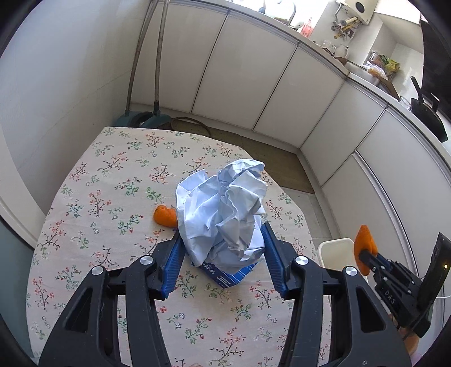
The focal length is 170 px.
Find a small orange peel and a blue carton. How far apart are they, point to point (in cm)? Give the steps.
Small orange peel: pixel (165, 216), depth ≈ 28.4 cm
Blue carton: pixel (234, 278), depth ≈ 22.4 cm
Offset across the image ≈ 14.1 cm
Depth offset = 28.4 - 22.4 = 6.0 cm
Straight-line distance = √(offset across the image² + depth offset²) = √(14.1² + 6.0²) = 15.3 cm
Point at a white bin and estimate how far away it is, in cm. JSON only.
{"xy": [335, 253], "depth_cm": 48.7}
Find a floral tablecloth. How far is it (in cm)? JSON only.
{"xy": [99, 198], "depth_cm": 26.9}
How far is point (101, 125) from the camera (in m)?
0.583
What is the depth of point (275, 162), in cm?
107.2
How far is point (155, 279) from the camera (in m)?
0.064
